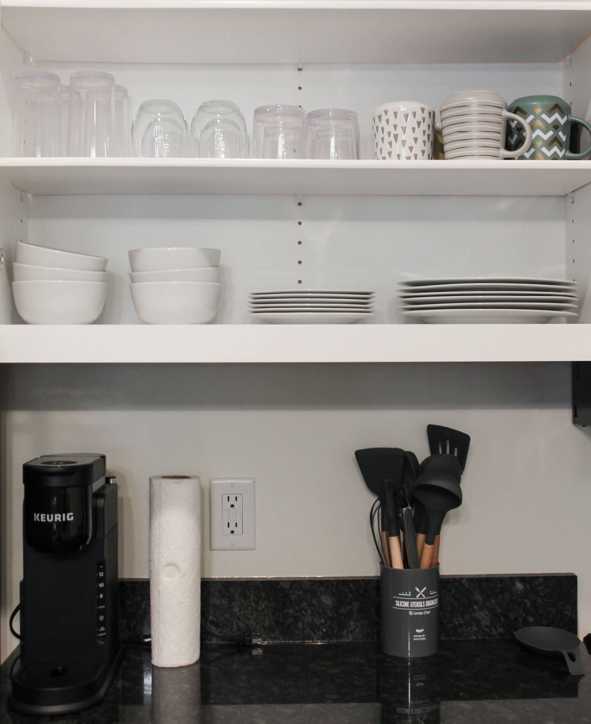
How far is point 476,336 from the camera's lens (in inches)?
42.6

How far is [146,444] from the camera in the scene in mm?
1326

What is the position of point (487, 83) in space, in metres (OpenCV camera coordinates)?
(0.37, -0.54, 1.34)

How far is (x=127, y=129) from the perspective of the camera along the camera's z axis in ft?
4.02

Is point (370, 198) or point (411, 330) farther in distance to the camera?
point (370, 198)

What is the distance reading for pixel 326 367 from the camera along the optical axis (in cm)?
134

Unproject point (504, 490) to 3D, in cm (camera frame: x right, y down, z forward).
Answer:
(41, 25, 135)

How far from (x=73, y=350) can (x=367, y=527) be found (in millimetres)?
652

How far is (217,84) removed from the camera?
133cm

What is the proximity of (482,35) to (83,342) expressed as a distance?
0.86 metres

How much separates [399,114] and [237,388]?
1.90 ft

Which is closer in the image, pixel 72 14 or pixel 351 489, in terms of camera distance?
pixel 72 14

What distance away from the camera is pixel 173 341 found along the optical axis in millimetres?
1068

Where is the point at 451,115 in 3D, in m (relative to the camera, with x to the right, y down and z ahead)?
(0.27, -0.42, 1.17)

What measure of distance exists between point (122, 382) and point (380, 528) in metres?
0.57

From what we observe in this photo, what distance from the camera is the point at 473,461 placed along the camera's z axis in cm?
135

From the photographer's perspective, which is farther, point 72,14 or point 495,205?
point 495,205

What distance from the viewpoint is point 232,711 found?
1054mm

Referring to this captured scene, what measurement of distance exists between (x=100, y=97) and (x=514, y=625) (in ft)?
4.02

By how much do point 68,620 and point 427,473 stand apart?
0.66 meters

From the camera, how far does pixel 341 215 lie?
4.39 ft
